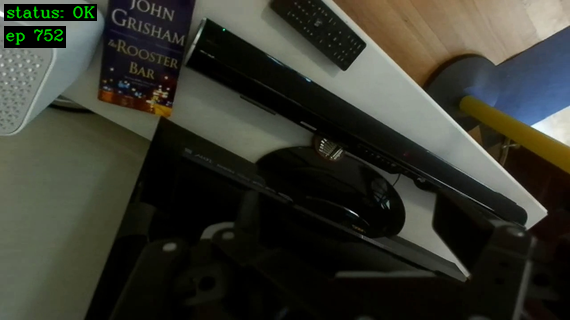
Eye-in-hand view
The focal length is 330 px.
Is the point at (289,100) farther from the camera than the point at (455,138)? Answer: no
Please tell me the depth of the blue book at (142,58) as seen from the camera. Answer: around 0.484 m
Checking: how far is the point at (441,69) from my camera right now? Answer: around 1.324 m
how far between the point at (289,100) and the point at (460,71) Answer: around 1.150 m
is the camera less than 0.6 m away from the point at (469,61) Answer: no
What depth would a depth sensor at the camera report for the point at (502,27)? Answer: around 1.264 m
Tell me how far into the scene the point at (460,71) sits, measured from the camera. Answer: around 1.348 m
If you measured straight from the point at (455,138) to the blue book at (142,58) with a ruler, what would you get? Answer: around 0.602 m
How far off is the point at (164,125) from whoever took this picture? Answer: around 0.507 m
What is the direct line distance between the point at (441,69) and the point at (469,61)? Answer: around 0.118 m
